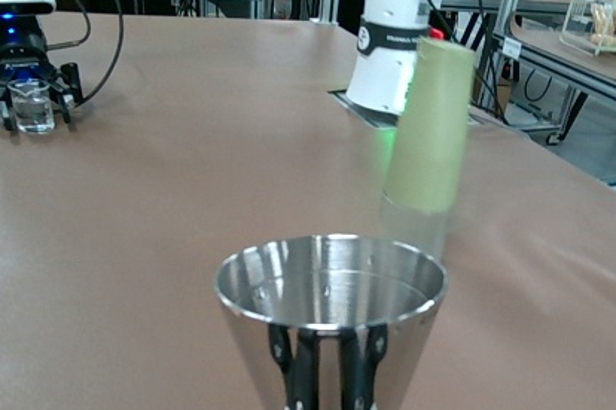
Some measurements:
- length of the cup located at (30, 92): 0.072 m
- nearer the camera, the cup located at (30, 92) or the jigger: the jigger
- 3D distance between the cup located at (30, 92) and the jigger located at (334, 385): 0.805 m
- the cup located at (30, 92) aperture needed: 0.045 m
